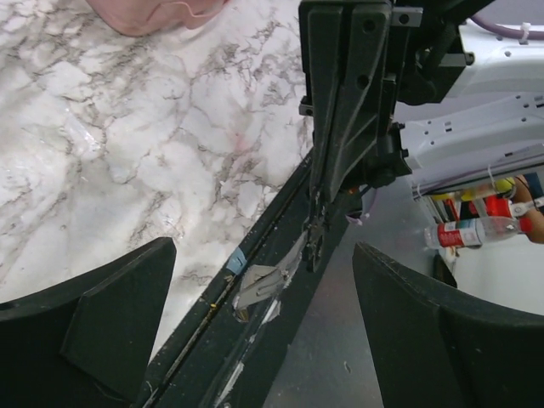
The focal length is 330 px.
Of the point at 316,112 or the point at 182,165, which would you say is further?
the point at 182,165

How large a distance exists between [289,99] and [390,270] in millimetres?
522

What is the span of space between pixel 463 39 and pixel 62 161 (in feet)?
1.304

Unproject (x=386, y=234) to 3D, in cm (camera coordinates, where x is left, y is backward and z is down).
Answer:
(-24.5, -72.6, 5.7)

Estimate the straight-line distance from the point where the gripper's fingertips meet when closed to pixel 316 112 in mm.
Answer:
122

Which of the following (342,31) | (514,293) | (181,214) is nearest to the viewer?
(342,31)

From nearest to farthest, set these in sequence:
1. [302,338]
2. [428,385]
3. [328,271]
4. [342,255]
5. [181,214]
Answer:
[428,385], [181,214], [302,338], [328,271], [342,255]

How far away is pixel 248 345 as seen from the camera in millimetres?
411

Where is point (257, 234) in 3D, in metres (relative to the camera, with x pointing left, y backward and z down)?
(0.024, -0.469, 0.037)

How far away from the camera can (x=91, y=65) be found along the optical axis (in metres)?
0.346

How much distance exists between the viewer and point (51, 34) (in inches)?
12.77

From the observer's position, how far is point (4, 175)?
0.275 metres

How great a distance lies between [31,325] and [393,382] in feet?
0.308

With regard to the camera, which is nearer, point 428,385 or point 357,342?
point 428,385

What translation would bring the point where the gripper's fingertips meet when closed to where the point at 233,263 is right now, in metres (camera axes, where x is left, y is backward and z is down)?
(0.046, -0.278, 0.052)

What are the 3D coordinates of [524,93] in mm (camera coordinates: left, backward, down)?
(-318, -420, -146)

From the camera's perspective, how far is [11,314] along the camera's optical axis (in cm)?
6.6

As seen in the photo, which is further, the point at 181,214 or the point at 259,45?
the point at 259,45

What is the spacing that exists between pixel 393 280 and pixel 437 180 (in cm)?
85.9

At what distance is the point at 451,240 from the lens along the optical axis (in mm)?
824

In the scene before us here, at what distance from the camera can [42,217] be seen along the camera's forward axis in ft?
0.942

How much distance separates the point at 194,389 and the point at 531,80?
1.558ft

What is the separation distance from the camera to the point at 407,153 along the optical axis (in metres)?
0.494

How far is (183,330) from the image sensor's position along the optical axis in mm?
360

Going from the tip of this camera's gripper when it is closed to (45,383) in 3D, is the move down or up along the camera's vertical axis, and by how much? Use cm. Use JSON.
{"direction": "down", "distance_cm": 1.8}

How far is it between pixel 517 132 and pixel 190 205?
42.7cm

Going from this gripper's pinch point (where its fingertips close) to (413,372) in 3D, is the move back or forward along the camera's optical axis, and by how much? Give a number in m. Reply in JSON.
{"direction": "back", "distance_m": 0.065}
